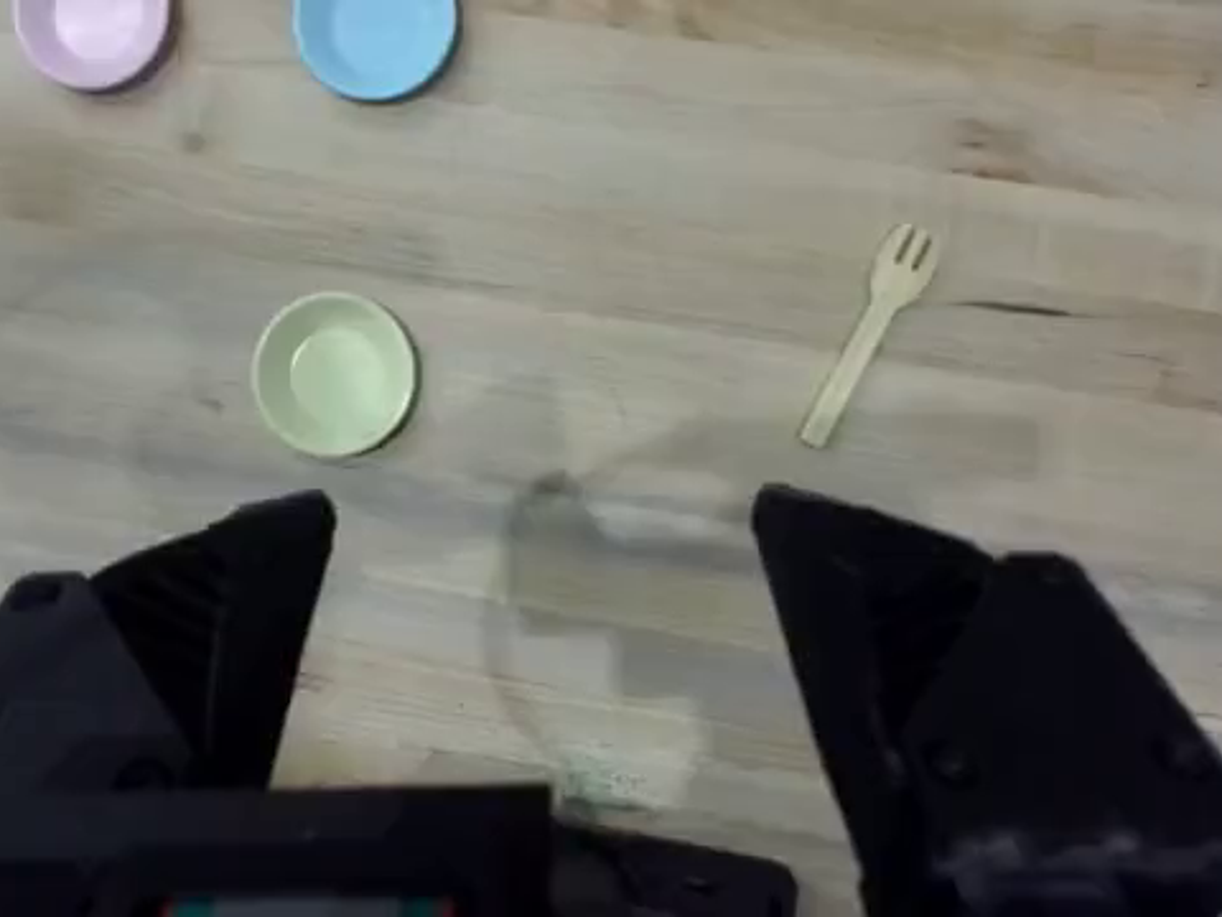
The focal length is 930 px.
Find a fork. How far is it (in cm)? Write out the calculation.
Position in the image: (869, 334)
Endpoints: (824, 447), (921, 228)
Apparent span = sqrt((921 - 824)^2 + (447 - 228)^2) = 240 px
Physical span: about 11.1 cm
Depth = focal length * physical span / apparent span = 930 * 11.1 / 240 = 43.0 cm
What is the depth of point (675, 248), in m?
0.45
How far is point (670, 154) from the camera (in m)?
0.45
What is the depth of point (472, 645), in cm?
45.1
